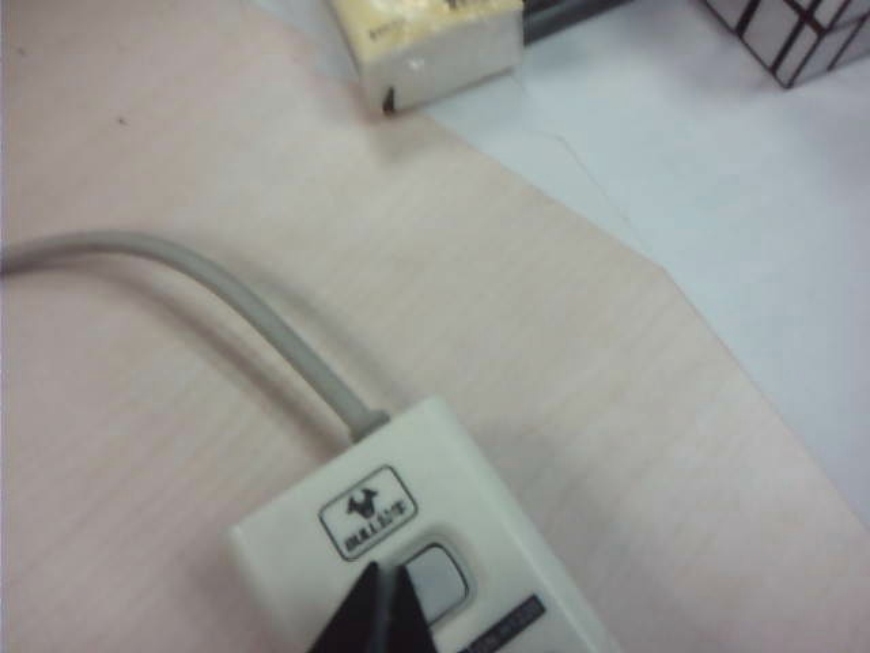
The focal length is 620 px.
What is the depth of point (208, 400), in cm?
17.4
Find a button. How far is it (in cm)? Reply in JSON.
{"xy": [437, 577], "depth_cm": 12.4}
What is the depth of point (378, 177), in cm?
20.4
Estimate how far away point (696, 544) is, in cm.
16.0
